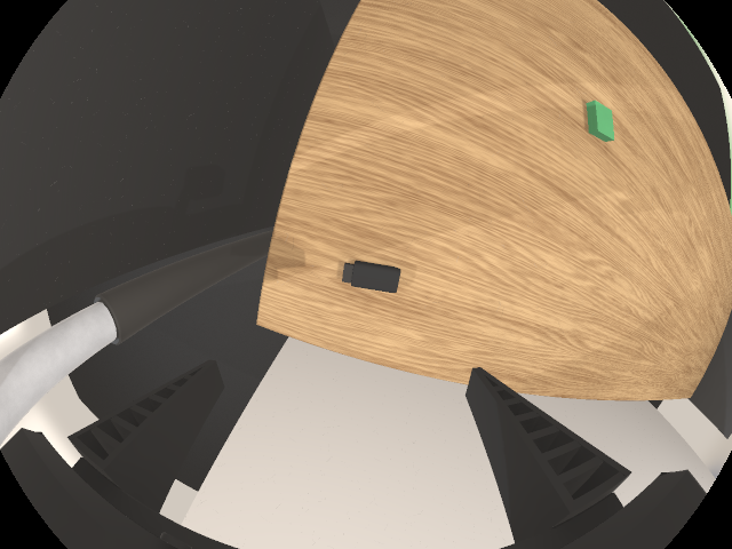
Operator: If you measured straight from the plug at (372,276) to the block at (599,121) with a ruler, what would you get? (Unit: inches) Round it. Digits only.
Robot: 12
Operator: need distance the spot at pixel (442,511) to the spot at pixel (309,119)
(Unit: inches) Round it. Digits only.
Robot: 19
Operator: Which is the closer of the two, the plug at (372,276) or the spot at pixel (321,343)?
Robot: plug at (372,276)
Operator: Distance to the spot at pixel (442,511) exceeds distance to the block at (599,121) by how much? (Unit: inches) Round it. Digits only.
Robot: 3
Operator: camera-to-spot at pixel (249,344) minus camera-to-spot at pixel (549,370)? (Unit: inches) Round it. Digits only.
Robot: 39
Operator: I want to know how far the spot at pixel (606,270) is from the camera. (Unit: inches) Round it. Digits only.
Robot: 8
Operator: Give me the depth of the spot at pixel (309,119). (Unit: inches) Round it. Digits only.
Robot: 7
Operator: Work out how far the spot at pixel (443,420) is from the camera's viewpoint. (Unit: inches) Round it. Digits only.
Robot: 16
